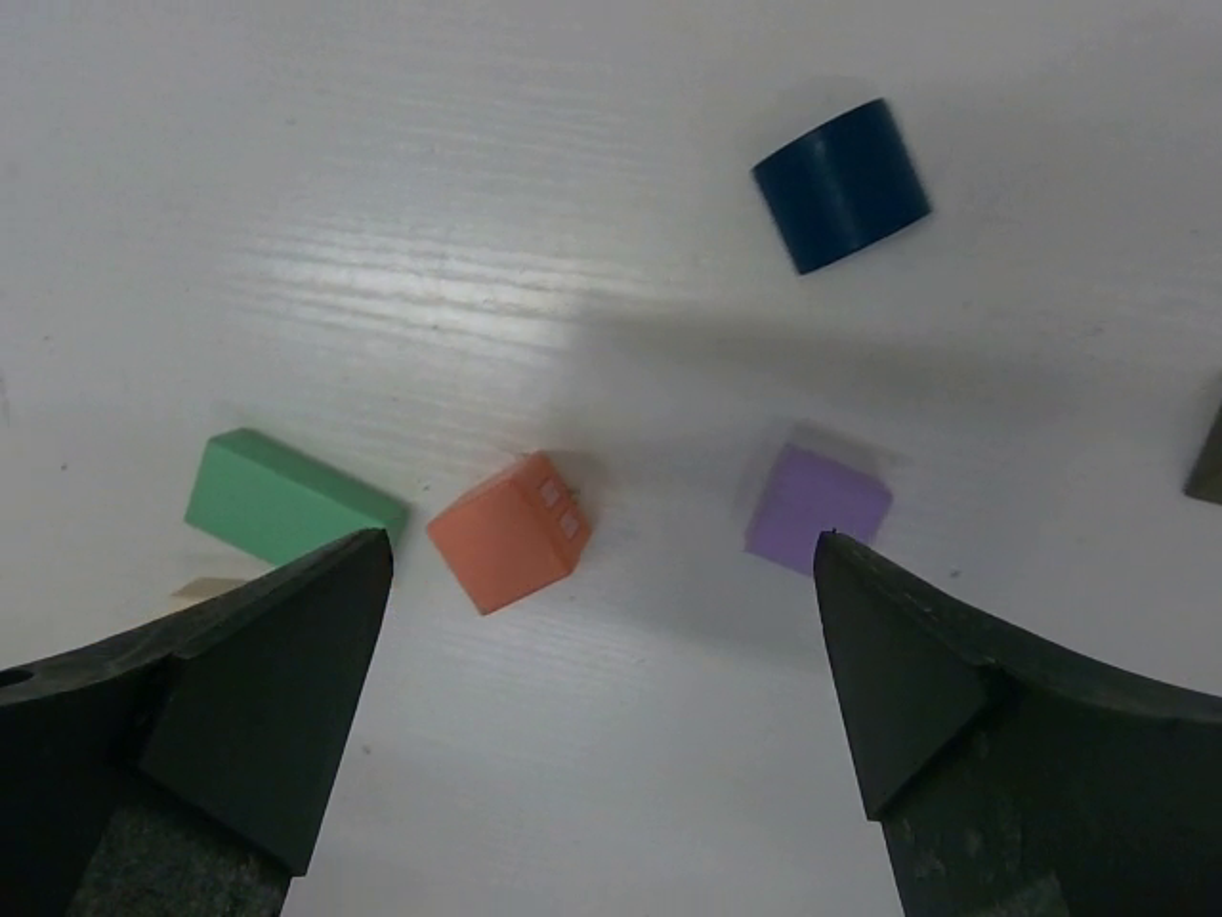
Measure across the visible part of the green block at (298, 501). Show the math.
True span ≈ 3.2 cm
Endpoints: (270, 561), (317, 462)
Span in pixels = √((317 - 270)² + (561 - 462)²) = 110 px
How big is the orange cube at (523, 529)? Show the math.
True span ≈ 3.8 cm
Endpoints: (453, 572), (573, 500)
Span in pixels = √((573 - 453)² + (572 - 500)²) = 140 px
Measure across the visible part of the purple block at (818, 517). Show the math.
True span ≈ 3.0 cm
Endpoints: (763, 495), (871, 539)
Span in pixels = √((871 - 763)² + (539 - 495)²) = 117 px
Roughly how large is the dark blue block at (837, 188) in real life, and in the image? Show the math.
True span ≈ 3.4 cm
Endpoints: (774, 218), (908, 155)
Span in pixels = √((908 - 774)² + (218 - 155)²) = 148 px
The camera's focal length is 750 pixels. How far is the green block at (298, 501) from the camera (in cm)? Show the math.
Depth = focal length · true span / span in pixels = 750 · 3.2 / 110 = 21.8 cm
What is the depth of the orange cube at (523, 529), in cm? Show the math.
Depth = focal length · true span / span in pixels = 750 · 3.8 / 140 = 20.4 cm
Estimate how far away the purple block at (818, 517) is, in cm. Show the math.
Depth = focal length · true span / span in pixels = 750 · 3.0 / 117 = 19.2 cm
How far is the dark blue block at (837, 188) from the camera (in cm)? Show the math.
Depth = focal length · true span / span in pixels = 750 · 3.4 / 148 = 17.2 cm
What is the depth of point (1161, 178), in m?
0.182
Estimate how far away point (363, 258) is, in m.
0.211
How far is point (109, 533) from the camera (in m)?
0.242
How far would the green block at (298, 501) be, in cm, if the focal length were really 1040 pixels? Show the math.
Depth = focal length · true span / span in pixels = 1040 · 3.2 / 110 = 30.3 cm
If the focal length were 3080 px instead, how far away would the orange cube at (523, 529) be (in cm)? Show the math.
Depth = focal length · true span / span in pixels = 3080 · 3.8 / 140 = 83.6 cm
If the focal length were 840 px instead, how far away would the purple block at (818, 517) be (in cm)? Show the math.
Depth = focal length · true span / span in pixels = 840 · 3.0 / 117 = 21.5 cm
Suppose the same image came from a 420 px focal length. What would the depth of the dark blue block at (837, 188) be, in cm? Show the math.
Depth = focal length · true span / span in pixels = 420 · 3.4 / 148 = 9.6 cm
